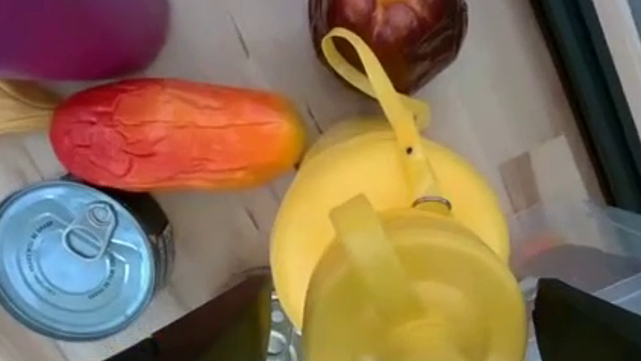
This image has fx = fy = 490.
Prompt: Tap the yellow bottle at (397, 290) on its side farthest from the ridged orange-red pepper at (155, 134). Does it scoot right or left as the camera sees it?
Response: left

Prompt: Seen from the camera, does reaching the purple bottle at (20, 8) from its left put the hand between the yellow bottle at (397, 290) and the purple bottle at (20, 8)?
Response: no

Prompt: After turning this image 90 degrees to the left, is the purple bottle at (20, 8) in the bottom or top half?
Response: bottom

